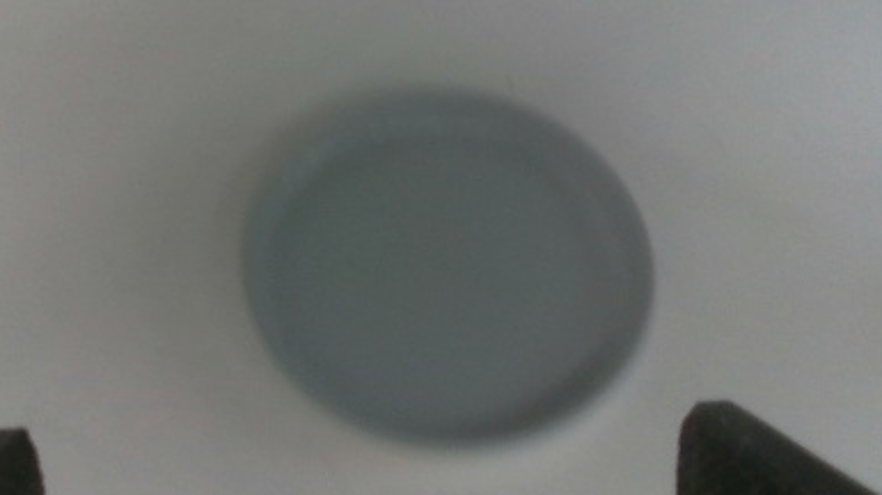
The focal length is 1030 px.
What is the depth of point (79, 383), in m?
0.441
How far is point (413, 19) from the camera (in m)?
0.577
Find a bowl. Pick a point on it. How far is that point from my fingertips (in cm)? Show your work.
Where the fingertips would meet: at (380, 479), depth: about 11.9 cm
Bowl: at (450, 262), depth: about 47.0 cm
Forward = object depth - fingertip depth = 47.0 - 11.9 = 35.1 cm
Right of the fingertips: about 4.3 cm
Down from the fingertips: about -1.4 cm
Straight-line distance = sqrt(forward^2 + right^2 + down^2) = sqrt(35.1^2 + 4.3^2 + (-1.4)^2) = 35.4 cm
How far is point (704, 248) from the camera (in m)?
0.479
